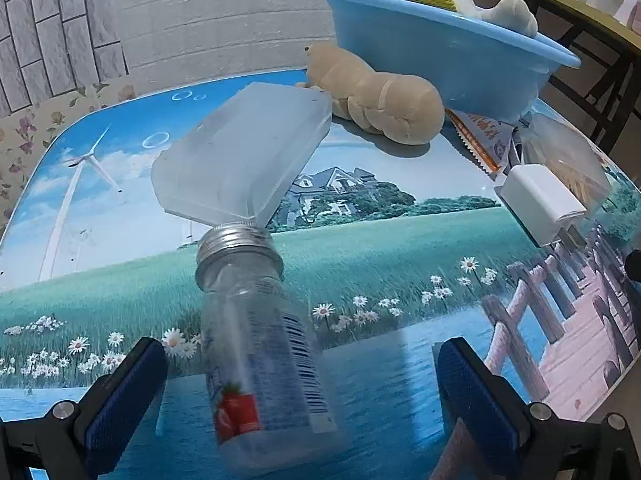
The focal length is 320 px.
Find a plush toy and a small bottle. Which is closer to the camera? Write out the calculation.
Plush toy: at (402, 108), depth ≈ 16.3 cm
Small bottle: at (267, 388), depth ≈ 7.8 cm
Compare the depths: 7.8 < 16.3
Closer to the camera: small bottle
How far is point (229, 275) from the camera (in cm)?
10.1
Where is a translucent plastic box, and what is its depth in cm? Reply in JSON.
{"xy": [233, 167], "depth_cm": 13.9}
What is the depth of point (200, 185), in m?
0.135
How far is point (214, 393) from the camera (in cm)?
8.3
